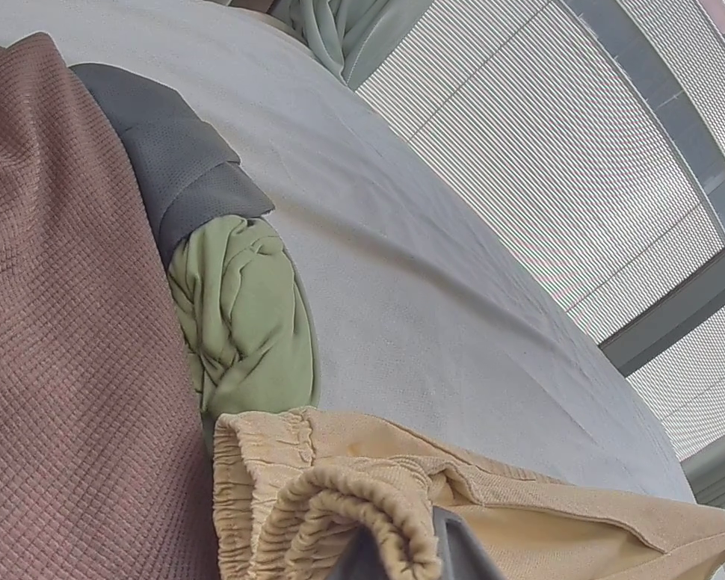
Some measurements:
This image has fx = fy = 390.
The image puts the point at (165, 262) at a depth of 6.4 inches.
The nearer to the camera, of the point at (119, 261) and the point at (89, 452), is the point at (89, 452).
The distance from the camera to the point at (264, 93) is 18.8 inches.
